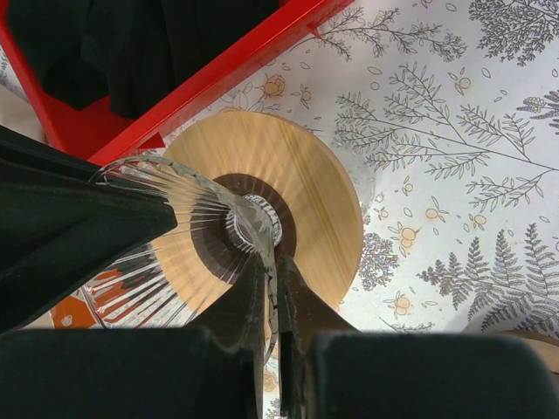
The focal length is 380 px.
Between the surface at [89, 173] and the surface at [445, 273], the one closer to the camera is the surface at [89, 173].
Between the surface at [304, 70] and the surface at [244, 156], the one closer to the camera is the surface at [244, 156].
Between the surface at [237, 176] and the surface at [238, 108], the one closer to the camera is the surface at [237, 176].
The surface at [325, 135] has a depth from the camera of 31 cm.
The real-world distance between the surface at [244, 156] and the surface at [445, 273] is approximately 20 cm.
